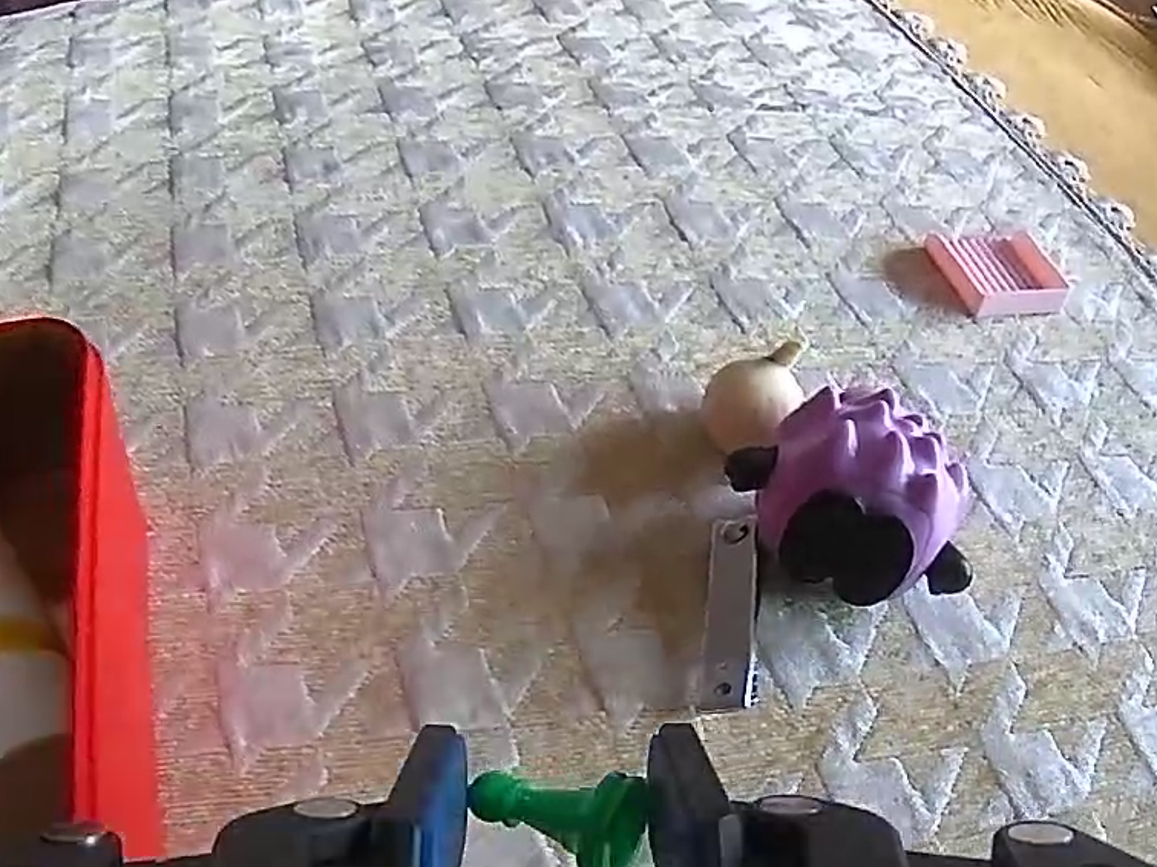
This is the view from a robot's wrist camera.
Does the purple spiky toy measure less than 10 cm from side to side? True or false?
true

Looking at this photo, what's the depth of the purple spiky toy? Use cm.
26 cm

